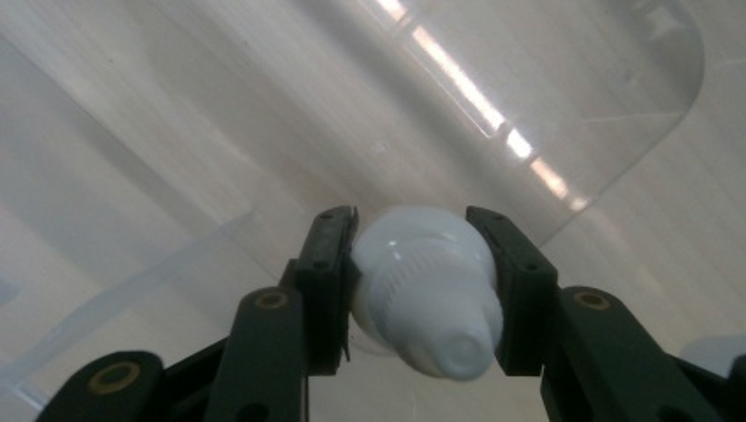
what is distance of the white bottle at (426, 305) to the camera
[millimeters]
67

How wide is the white bottle at (426, 305), for grasping purposes (millimeters)?
29

